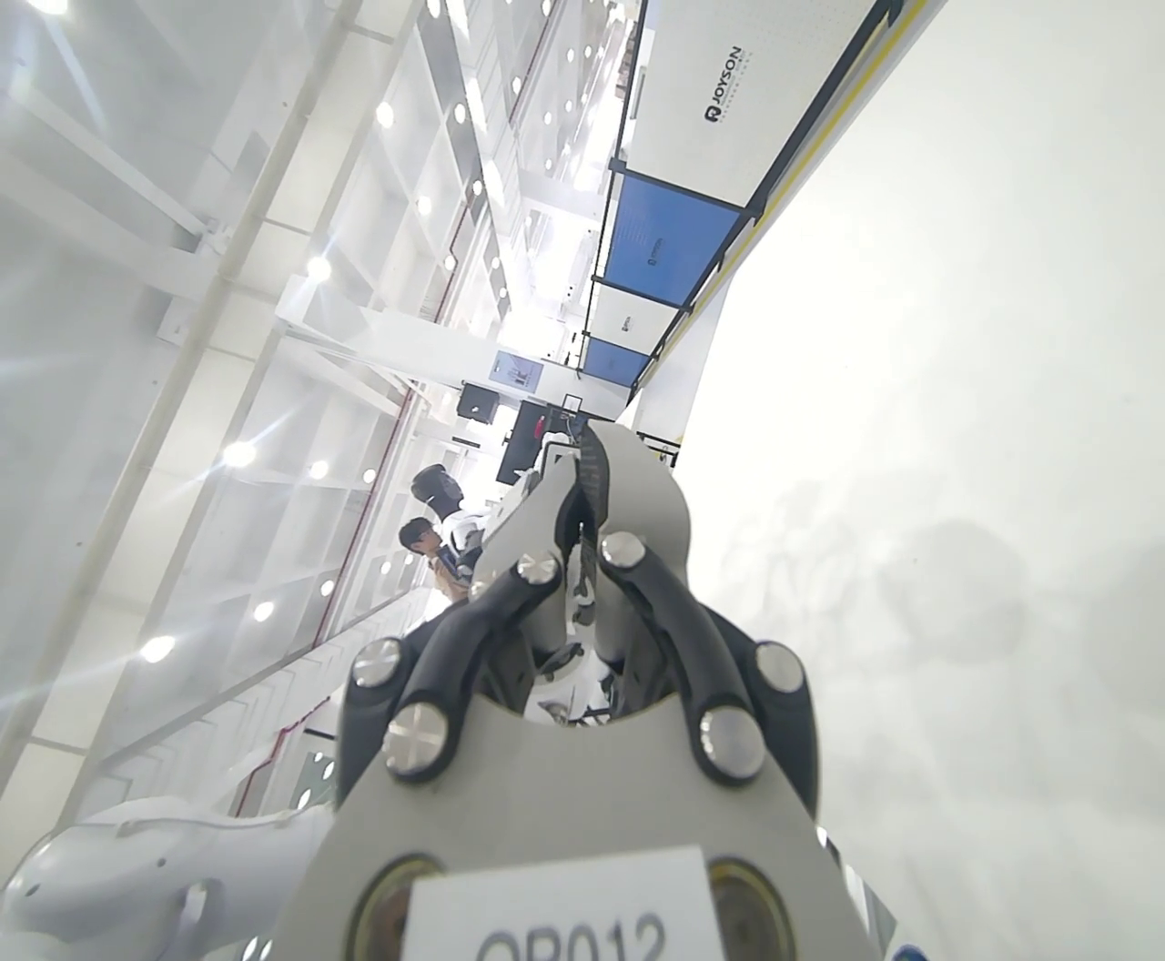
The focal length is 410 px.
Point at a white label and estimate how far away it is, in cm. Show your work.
Position in the image: (621, 905)
Edges: (410, 903), (712, 903)
Size in pixels = 712 - 410 = 302 px
True size: about 3.6 cm
Distance = focal length * true size / size in pixels = 410 * 3.6 / 302 = 4.9 cm
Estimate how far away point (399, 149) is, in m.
3.804
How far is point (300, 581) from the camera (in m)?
4.388
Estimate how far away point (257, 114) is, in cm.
298.4
